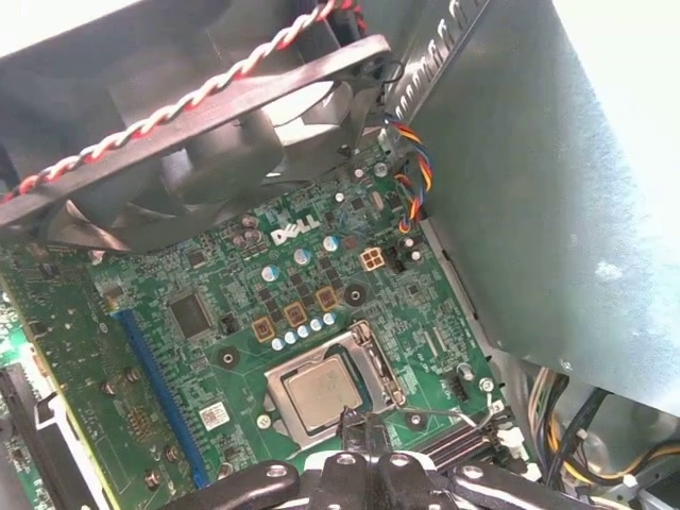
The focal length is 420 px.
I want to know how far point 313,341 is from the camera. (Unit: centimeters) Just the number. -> 22.7
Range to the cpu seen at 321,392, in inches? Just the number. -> 8.7
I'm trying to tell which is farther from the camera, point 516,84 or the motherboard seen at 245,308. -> motherboard seen at 245,308
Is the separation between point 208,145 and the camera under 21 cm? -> yes
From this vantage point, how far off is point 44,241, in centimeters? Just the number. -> 10.0
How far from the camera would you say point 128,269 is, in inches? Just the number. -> 8.8
